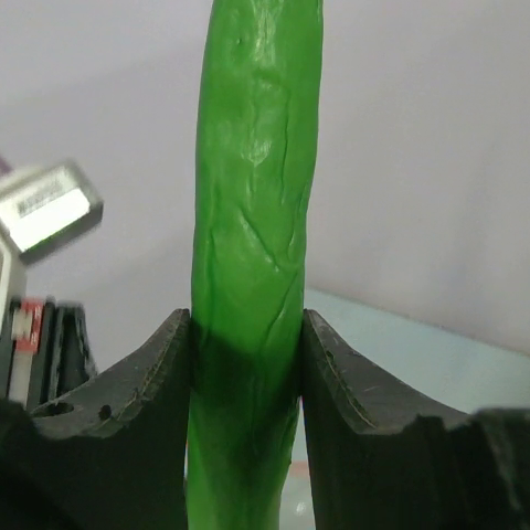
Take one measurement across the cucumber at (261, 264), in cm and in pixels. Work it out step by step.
Real span ≈ 2.8 cm
Opposite edges: (193, 261), (303, 267)
Span in the image = sqrt((303 - 193)^2 + (267 - 261)^2) = 110 px
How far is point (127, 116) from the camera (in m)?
0.639
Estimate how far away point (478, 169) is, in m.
0.570
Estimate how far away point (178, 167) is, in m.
0.713
